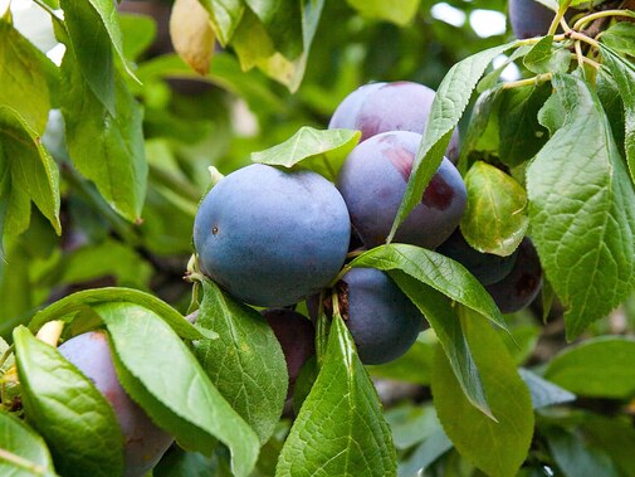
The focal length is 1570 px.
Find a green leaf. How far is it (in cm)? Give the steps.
Position in the image: (585, 210)
Endpoints: (570, 77), (595, 319)
Span in the image = sqrt((595 - 570)^2 + (319 - 77)^2) = 243 px
True span: about 5.9 cm
Depth = focal length * true span / span in the image = 1570 * 5.9 / 243 = 38.1 cm
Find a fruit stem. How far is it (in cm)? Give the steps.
Position in the image: (600, 15)
Endpoints: (574, 25), (631, 13)
Span in the image = sqrt((631 - 574)^2 + (25 - 13)^2) = 58 px
True span: about 1.7 cm
Depth = focal length * true span / span in the image = 1570 * 1.7 / 58 = 46.0 cm
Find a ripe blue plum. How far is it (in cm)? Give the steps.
Position in the image: (272, 234)
Endpoints: (194, 239), (350, 230)
Span in the image = sqrt((350 - 194)^2 + (239 - 230)^2) = 156 px
True span: about 4.1 cm
Depth = focal length * true span / span in the image = 1570 * 4.1 / 156 = 41.3 cm
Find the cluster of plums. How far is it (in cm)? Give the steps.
Position in the image: (345, 218)
Endpoints: (194, 241), (526, 241)
Span in the image = 526 - 194 = 332 px
True span: about 9.1 cm
Depth = focal length * true span / span in the image = 1570 * 9.1 / 332 = 43.0 cm
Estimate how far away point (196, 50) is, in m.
0.57
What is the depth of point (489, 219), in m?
0.44
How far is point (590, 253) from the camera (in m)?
0.38
